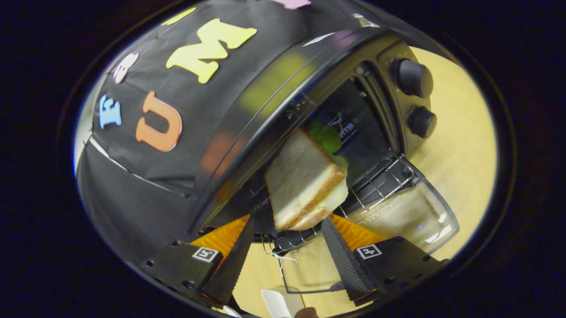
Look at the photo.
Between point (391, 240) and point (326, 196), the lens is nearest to point (391, 240).
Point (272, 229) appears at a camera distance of 21.5 cm.
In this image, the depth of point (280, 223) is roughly 13.7 cm.
